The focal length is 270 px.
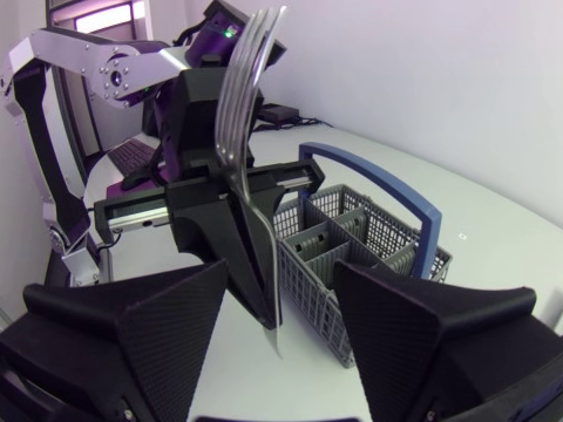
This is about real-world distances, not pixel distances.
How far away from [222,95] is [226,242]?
0.077 meters

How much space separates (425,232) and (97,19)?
4995mm

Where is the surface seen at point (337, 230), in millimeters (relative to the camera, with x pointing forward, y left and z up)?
(341, -72, -25)

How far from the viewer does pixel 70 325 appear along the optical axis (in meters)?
0.042

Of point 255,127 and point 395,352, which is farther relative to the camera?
point 255,127

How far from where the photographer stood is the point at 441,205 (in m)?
0.539

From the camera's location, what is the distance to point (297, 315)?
361 mm

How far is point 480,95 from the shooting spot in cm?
50.5

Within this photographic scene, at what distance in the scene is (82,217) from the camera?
0.358 metres

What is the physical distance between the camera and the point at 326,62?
93.3 centimetres

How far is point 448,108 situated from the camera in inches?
23.91

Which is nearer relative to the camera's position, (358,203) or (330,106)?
(358,203)

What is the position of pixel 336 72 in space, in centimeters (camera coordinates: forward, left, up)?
(91.5, -21.1, 53.4)

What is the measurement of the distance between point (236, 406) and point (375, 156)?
2.481 ft

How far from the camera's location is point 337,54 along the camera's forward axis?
0.866 m

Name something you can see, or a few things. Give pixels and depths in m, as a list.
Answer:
- basket (359, 253): 0.309 m

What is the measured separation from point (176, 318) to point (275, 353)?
0.289m

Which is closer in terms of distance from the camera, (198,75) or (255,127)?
(198,75)
